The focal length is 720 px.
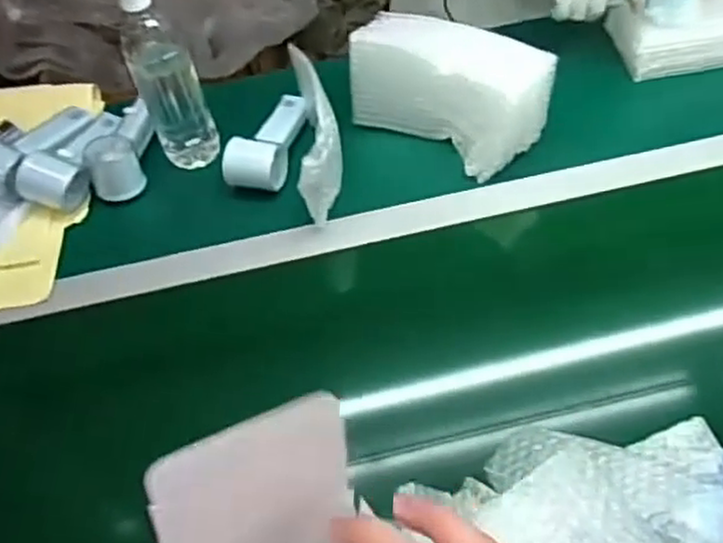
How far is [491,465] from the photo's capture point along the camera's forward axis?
548mm

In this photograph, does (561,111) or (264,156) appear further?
(561,111)

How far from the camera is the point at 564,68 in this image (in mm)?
981

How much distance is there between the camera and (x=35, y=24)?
1.589 metres

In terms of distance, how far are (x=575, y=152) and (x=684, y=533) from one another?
2.219 ft

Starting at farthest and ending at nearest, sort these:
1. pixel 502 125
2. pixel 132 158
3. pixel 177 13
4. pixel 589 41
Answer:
pixel 177 13, pixel 589 41, pixel 132 158, pixel 502 125

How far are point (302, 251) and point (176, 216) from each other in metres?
0.197

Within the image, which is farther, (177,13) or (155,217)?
(177,13)

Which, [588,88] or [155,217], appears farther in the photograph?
[588,88]

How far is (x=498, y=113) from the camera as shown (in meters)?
0.748

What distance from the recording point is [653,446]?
1.799 ft

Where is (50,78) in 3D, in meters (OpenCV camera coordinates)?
(-0.686, -0.427, 1.634)

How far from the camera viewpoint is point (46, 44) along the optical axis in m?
1.645

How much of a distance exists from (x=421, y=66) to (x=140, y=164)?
34.9 cm

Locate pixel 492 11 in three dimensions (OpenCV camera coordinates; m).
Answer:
(0.182, -0.360, 0.996)

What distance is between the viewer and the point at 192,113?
0.822 meters

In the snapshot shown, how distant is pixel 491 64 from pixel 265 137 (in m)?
0.269

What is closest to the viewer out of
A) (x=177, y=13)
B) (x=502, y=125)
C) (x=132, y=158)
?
(x=502, y=125)

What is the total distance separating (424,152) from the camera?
33.81 inches

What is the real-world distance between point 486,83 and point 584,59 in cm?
30.9

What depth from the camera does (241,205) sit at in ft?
3.047

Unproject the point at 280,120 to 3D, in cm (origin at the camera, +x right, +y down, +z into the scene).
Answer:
(-9.5, -17.8, 86.0)

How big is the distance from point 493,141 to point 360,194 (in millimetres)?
184
